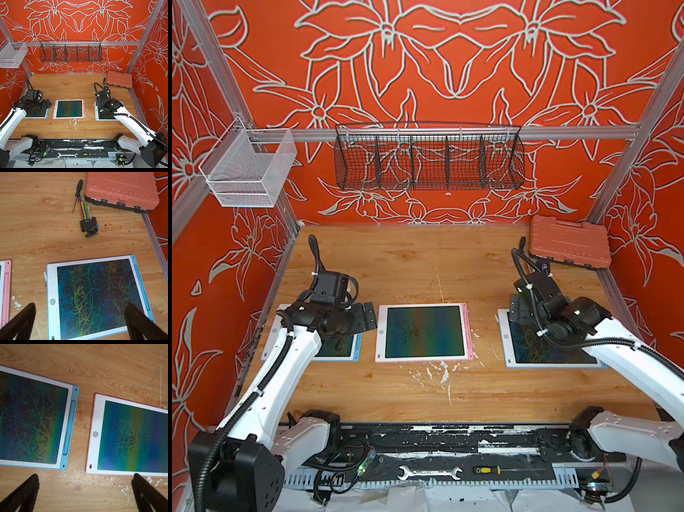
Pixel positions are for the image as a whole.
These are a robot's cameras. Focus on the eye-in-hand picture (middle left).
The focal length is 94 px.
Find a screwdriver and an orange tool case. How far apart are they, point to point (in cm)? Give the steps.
Screwdriver: pixel (76, 194), depth ≈ 35.3 cm
Orange tool case: pixel (121, 189), depth ≈ 32.3 cm
Difference in the image plane ≈ 15.6 cm
Depth difference = 35.3 - 32.3 = 3.0 cm
Total distance = √(difference in the image plane² + depth difference²) = √(15.6² + 3.0²) = 15.9 cm
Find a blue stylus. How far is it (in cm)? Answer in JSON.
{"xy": [141, 284], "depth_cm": 28.7}
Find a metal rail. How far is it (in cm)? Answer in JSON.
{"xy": [164, 266], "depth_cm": 33.7}
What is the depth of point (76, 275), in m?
0.276
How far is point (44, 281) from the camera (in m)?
0.266
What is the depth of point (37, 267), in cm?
27.7
